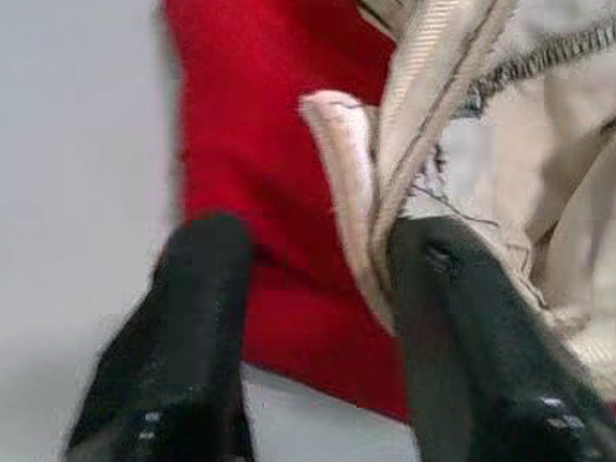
### From the camera, how far is the point at (351, 231)? Report lengths in centimetres.
10.2

### Where along the depth axis is the point at (226, 160), counting from the camera? Report lengths in centimetres.
22.9

### Who is nearer to the camera, the point at (219, 138) or the point at (169, 6)?
point at (219, 138)

### I need to know: is the point at (374, 279) nearer the camera than the point at (132, 226) is? Yes or no?
Yes.

### Camera-to-point at (137, 134) range? Report lengths in centimetres.
27.2

